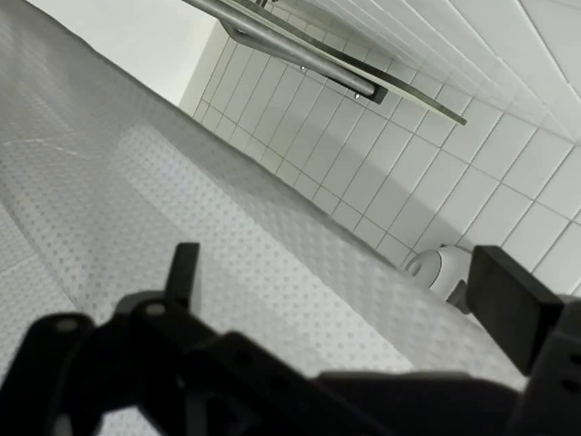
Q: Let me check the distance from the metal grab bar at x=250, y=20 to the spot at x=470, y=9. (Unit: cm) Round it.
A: 46
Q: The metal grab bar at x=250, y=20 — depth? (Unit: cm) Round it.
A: 80
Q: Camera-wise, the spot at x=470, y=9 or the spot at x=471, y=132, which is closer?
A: spot at x=470, y=9
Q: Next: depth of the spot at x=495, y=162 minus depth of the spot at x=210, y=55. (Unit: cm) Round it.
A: -54
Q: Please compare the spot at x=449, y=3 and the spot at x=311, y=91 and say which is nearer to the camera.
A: spot at x=449, y=3
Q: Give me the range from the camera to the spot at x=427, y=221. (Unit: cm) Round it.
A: 116
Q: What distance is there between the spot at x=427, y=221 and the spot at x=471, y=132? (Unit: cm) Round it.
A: 21
